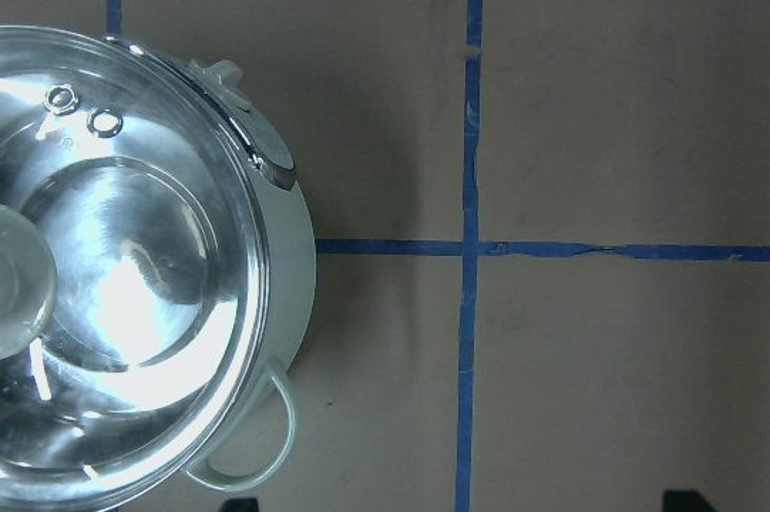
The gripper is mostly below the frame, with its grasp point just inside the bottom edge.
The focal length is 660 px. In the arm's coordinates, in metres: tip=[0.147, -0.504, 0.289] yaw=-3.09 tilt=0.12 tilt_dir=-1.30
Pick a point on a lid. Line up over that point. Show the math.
Lid: pixel (77, 131)
Spot straight below the gripper: (438, 356)
Error right in the picture ≈ -0.191 m
Error up in the picture ≈ 0.138 m
Picture right, in the arm's axes = (cos(yaw), sin(yaw)) = (cos(-3.09), sin(-3.09)) = (-0.999, -0.052)
Picture up, in the arm's axes = (-sin(yaw), cos(yaw)) = (0.052, -0.999)
Move = error right × picture right + error up × picture up = -0.191 × (-0.999, -0.052) + 0.138 × (0.052, -0.999) = (0.198, -0.128) m
Target = tip + move = (0.147, -0.504) + (0.198, -0.128) = (0.345, -0.632) m
Distance to move = √(0.198² + (-0.128)²) = 0.236 m
Lined up before the move (within 0.02 m)? 0.236 ≥ 0.02, so no
